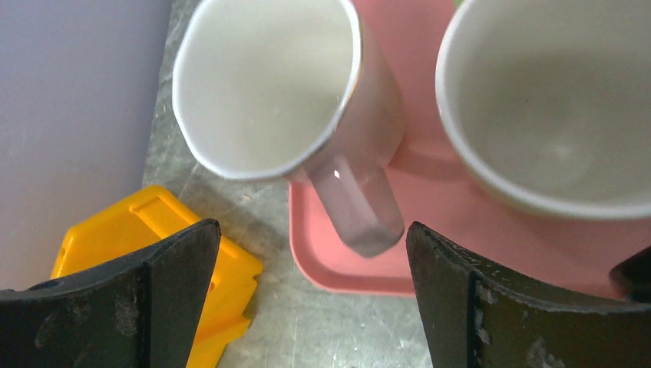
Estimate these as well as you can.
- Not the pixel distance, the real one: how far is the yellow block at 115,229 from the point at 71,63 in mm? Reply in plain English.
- A string stretched from the yellow block at 115,229 to the point at 71,63 would measure 150 millimeters.
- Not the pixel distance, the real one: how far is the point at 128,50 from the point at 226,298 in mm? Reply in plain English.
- A string stretched from the point at 128,50 to the point at 226,298 would measure 257 millimeters.
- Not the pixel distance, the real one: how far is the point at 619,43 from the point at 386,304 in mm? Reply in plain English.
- A string stretched from the point at 619,43 to the point at 386,304 would measure 167 millimeters.
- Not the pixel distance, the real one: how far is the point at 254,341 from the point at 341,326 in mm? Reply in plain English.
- A string stretched from the point at 254,341 to the point at 341,326 would measure 73 millimeters.
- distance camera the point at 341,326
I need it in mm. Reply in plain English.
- From where the picture was taken, the point at 341,326 is about 217 millimeters away.
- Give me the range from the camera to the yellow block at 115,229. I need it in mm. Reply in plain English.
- Relative to the camera, the yellow block at 115,229 sits at a depth of 239 millimeters.
